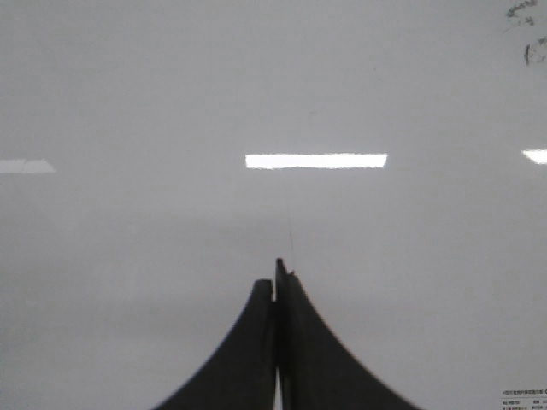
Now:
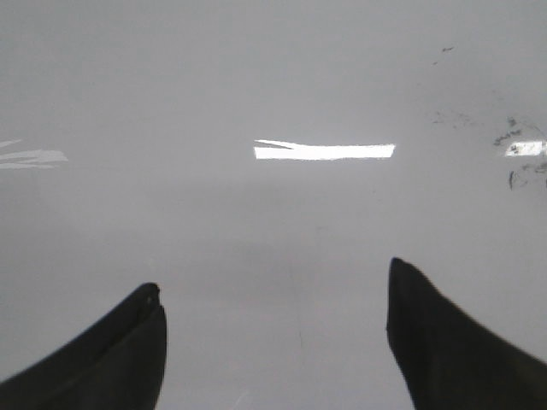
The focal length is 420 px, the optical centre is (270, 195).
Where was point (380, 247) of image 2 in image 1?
[381, 131]
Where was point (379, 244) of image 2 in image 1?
[380, 128]
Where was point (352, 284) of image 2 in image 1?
[349, 175]
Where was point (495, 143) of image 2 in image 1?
[508, 12]
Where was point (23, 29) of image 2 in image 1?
out of view
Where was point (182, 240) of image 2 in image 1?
[154, 127]
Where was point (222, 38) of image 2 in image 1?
out of view
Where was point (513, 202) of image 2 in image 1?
[530, 79]
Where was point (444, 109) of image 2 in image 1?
out of view
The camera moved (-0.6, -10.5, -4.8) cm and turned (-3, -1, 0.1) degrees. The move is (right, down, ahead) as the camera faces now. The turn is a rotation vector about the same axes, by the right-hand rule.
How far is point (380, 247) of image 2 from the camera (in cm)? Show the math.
Match in image 1: (381, 131)
Lens distortion: small
With the camera's turn undone = (381, 131) rotated by (3, 1, -0.1) degrees = (390, 108)
Disparity in y = 108 - 247 = -139 px
Pixels from centre = 108 - 195 = -87 px
Depth = (focal length · move down - pixels from centre · move ahead) / disparity = (420 · (-10.5) - (-87) · (-4.8)) / (-139) = (-4410 - 417.6) / (-139) = -4827.6 / (-139) = 34.7 cm
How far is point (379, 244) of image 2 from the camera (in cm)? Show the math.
Match in image 1: (380, 128)
Lens distortion: small
With the camera's turn undone = (380, 128) rotated by (3, 1, -0.1) degrees = (389, 105)
Disparity in y = 105 - 244 = -139 px
Pixels from centre = 105 - 195 = -90 px
Depth = (focal length · move down - pixels from centre · move ahead) / disparity = (420 · (-10.5) - (-90) · (-4.8)) / (-139) = (-4410 - 432) / (-139) = -4842 / (-139) = 34.8 cm
